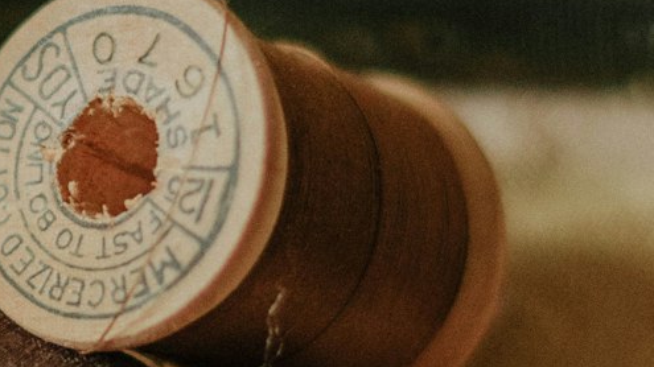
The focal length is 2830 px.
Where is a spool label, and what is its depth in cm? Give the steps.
Position in the image: (161, 180)
Edge pixels: (46, 312), (169, 12)
Apparent size = sqrt((169 - 46)^2 + (312 - 12)^2) = 324 px
Actual size: about 2.5 cm
Distance = focal length * actual size / apparent size = 2830 * 2.5 / 324 = 21.8 cm
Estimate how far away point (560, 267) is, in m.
0.251
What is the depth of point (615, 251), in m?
0.252
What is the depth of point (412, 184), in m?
0.228
